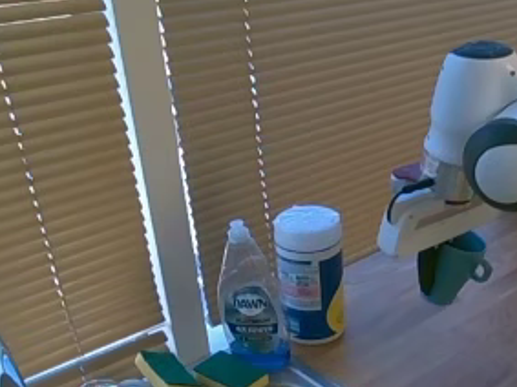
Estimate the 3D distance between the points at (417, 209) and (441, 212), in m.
0.053
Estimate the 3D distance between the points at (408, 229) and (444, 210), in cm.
6.4
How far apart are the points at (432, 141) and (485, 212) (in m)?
0.152
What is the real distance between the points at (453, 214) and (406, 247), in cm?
8.1
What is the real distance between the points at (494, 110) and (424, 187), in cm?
12.5
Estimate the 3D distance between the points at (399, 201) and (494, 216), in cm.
18.7
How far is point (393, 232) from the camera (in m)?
0.906
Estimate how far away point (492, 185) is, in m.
0.764
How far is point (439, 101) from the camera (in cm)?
85.3
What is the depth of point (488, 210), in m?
0.997
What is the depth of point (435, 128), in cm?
87.7
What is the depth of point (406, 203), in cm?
88.9
